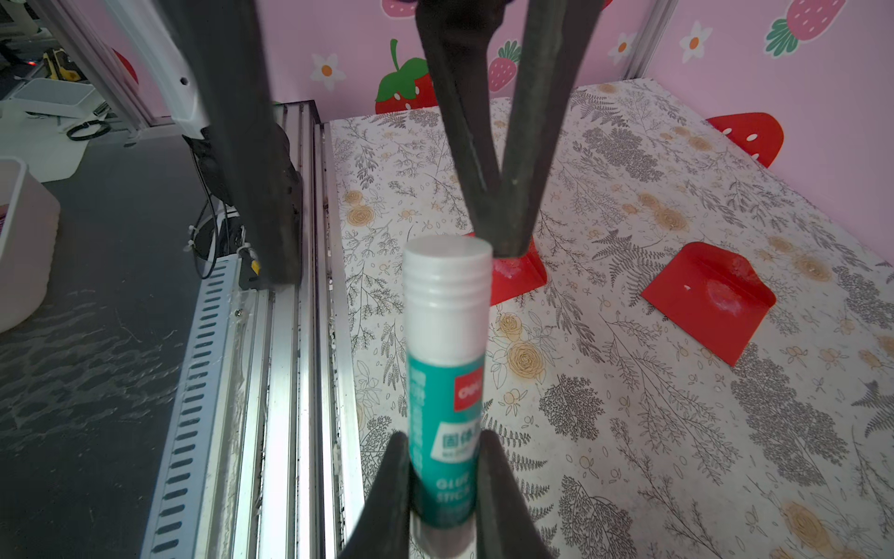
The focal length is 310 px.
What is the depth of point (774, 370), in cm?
32.1
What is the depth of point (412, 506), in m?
0.081
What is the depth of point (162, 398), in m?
0.295
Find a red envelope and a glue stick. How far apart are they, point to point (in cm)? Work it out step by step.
Red envelope: pixel (709, 292), depth ≈ 37.3 cm
Glue stick: pixel (445, 367), depth ≈ 6.7 cm
Offset in the image plane ≈ 31.8 cm
Depth offset = 37.3 - 6.7 = 30.6 cm
Distance = √(offset in the image plane² + depth offset²) = √(31.8² + 30.6²) = 44.1 cm
